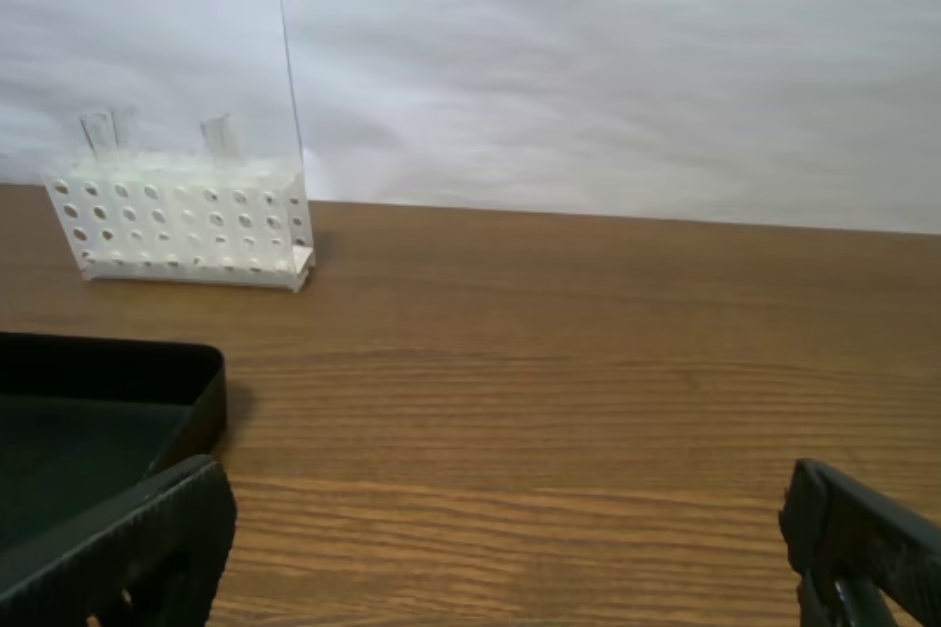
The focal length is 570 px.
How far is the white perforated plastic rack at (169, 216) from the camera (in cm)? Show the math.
Actual size: about 19.0 cm
Edge pixels: (50, 192), (307, 207)
Size in the image = sqrt((307 - 50)^2 + (207 - 192)^2) = 257 px
Distance from the camera = focal length * actual size / size in the image = 570 * 19.0 / 257 = 42.1 cm
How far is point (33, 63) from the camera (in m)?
0.55
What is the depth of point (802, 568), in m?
0.09
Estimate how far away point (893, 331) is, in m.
0.46
